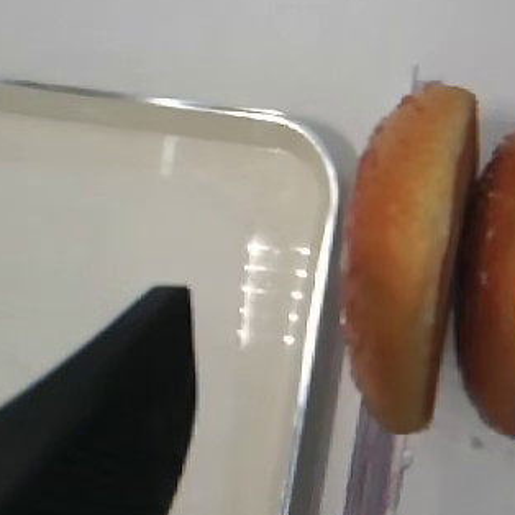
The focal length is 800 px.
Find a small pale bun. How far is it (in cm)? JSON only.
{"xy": [415, 173], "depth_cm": 18.2}
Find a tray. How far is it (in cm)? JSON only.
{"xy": [7, 214], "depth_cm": 30.8}
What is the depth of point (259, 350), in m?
0.292
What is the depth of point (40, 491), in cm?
6.8
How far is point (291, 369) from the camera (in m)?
0.289
